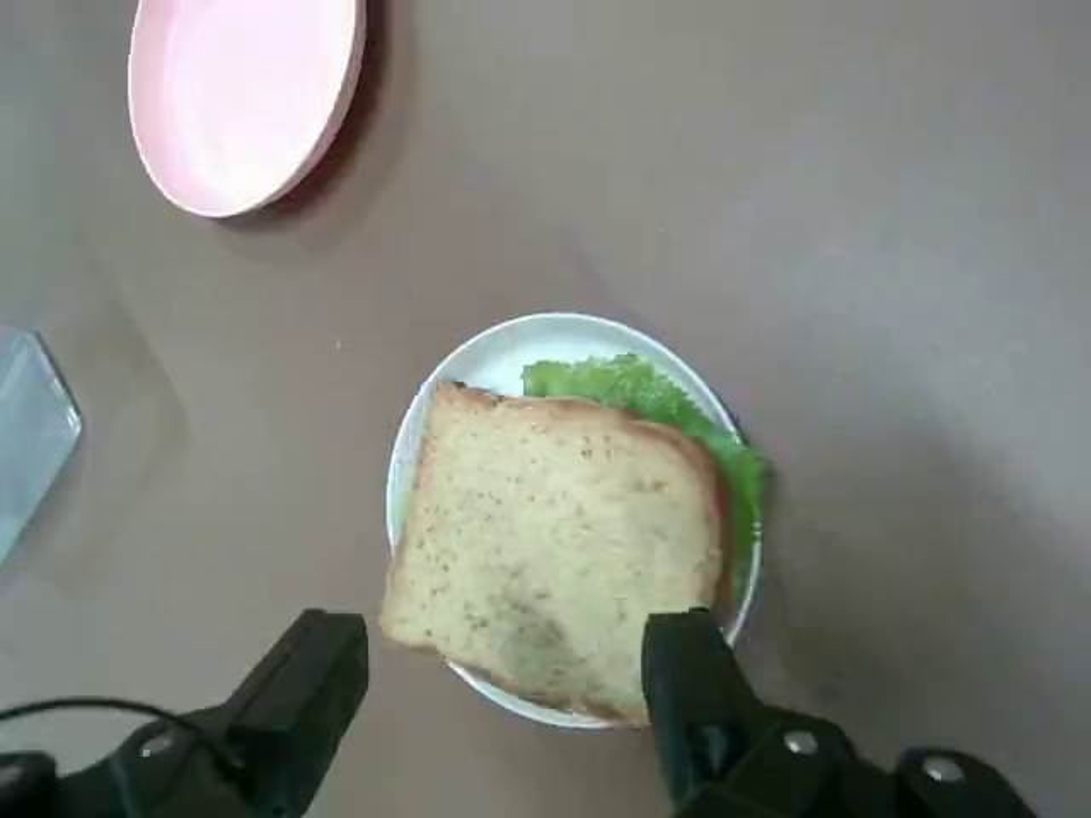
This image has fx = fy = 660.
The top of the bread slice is 7.3 cm above the tabletop.
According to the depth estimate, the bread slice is 24.3 cm from the camera.
